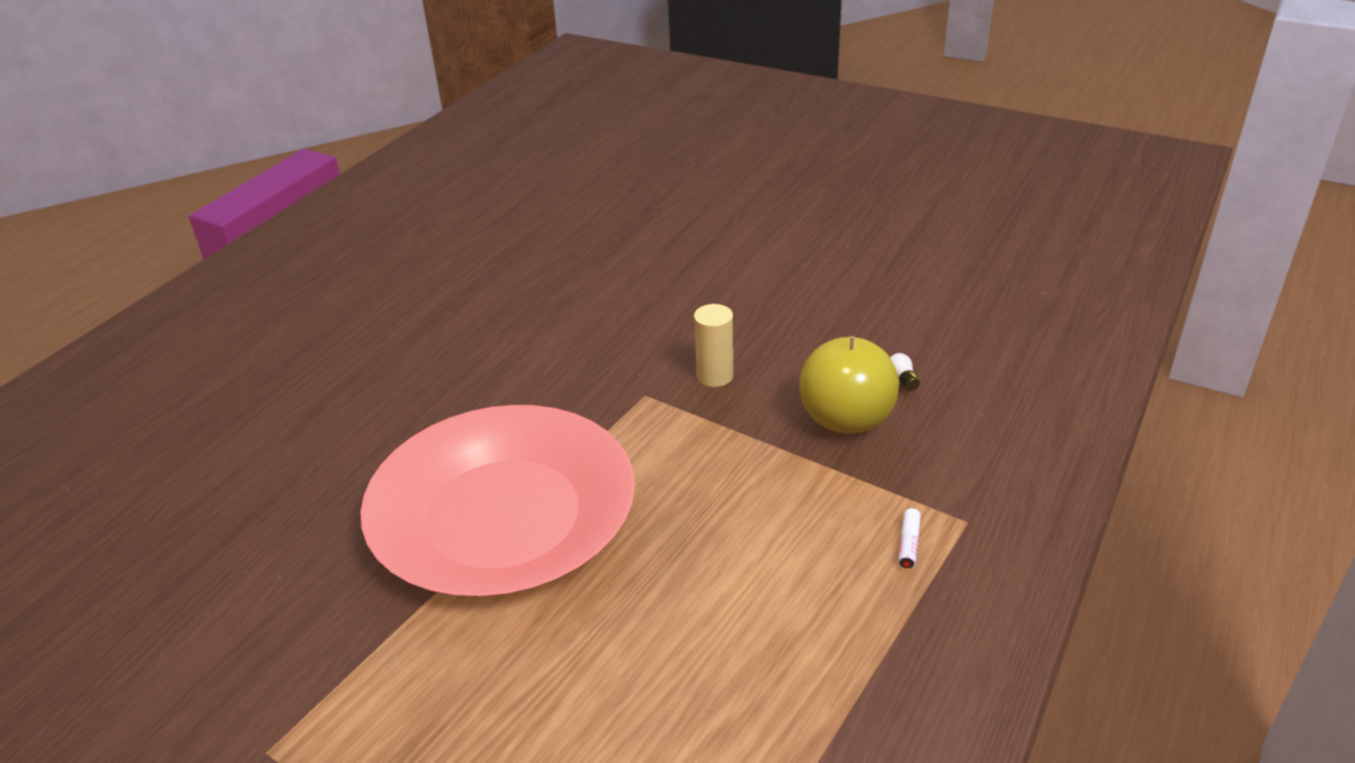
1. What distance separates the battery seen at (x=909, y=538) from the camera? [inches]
27.8 in.
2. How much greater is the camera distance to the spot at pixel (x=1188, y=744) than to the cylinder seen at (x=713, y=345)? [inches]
29.5 in.
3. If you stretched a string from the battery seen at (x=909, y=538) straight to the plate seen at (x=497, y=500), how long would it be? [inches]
10.8 in.
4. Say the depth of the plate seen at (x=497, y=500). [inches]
29.8 in.
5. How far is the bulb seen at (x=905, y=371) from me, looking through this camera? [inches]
32.9 in.
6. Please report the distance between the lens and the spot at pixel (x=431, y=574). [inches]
27.2 in.
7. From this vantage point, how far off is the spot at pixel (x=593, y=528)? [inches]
28.4 in.
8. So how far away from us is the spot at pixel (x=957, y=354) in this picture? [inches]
34.4 in.
